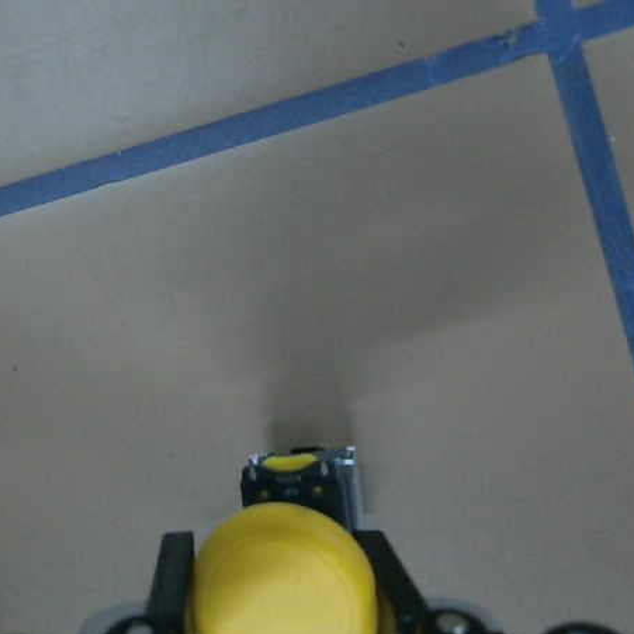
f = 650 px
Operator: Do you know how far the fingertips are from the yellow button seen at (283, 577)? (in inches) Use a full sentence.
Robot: The gap between the jaw tips and the yellow button seen at (283, 577) is about 1.0 inches.
